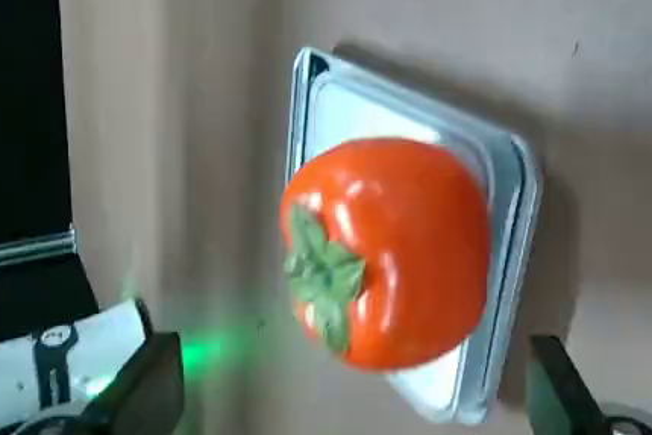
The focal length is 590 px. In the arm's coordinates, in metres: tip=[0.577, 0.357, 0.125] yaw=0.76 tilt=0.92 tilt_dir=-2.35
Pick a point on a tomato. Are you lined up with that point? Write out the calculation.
Tomato: at (388, 253)
Going straight down, the gripper lands at: (617, 246)
Error right in the image ≈ -0.024 m
Error up in the image ≈ 0.011 m
Image right, in the arm's axes = (cos(yaw), sin(yaw)) = (cos(0.76), sin(0.76)) = (0.725, 0.689)
Image up, in the arm's axes = (-sin(yaw), cos(yaw)) = (-0.689, 0.725)
Move = error right × image right + error up × image up = -0.024 × (0.725, 0.689) + 0.011 × (-0.689, 0.725) = (-0.025, -0.009) m
New position = tip + move = (0.577, 0.357) + (-0.025, -0.009) = (0.552, 0.348) m
Distance to move = √((-0.025)² + (-0.009)²) = 0.027 m
Lined up (within 0.02 m)? 0.027 ≥ 0.02, so no
